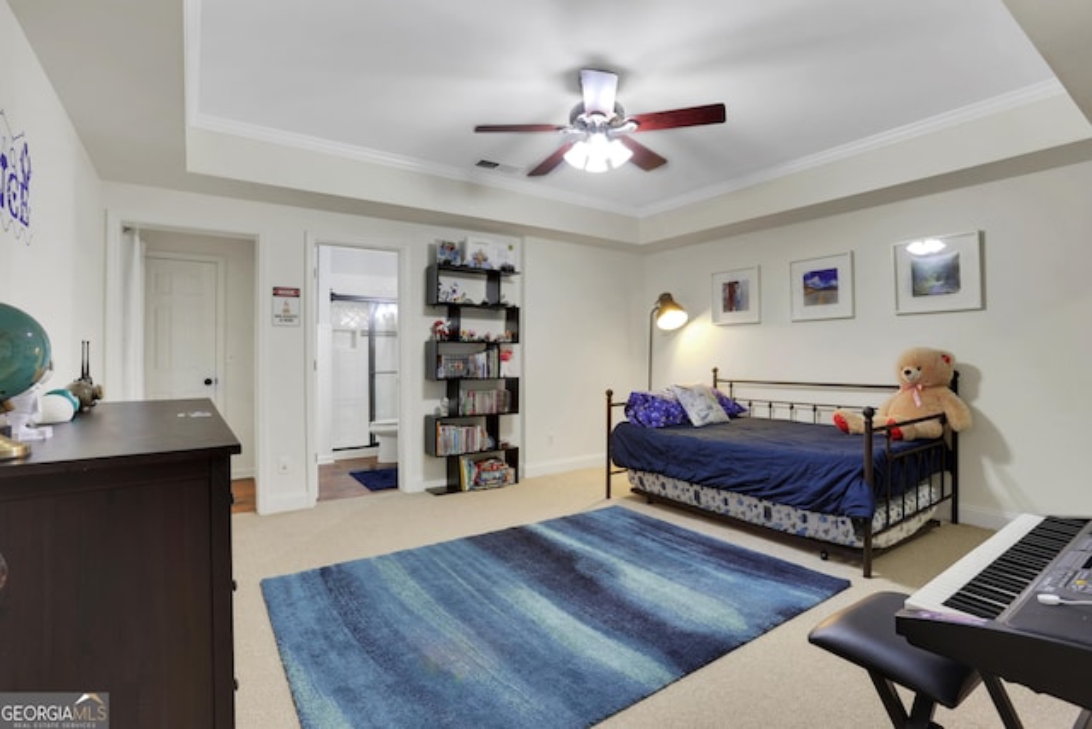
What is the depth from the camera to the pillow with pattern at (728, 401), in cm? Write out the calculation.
Opposite edges: (713, 388), (744, 414)
Actual span across the line of sight ≈ 34.1 cm
Span in pixels = √((744 - 713)² + (414 - 388)²) = 40 px
Focal length ≈ 530 px
Distance from the camera = focal length · actual span / span in pixels = 530 · 34.1 / 40 = 451.8 cm
